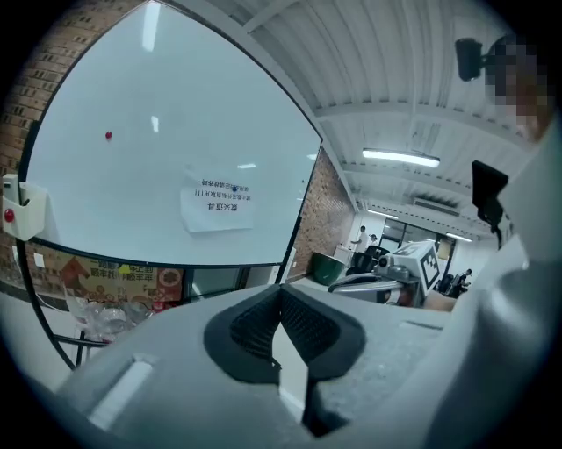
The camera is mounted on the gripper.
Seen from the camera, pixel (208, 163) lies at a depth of 36.5 cm.
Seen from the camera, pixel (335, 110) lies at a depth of 146.0 cm.
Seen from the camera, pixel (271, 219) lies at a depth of 62.9 cm.
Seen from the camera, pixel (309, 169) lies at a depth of 75.3 cm.
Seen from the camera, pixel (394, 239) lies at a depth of 492.3 cm.
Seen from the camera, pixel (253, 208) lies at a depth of 53.4 cm.
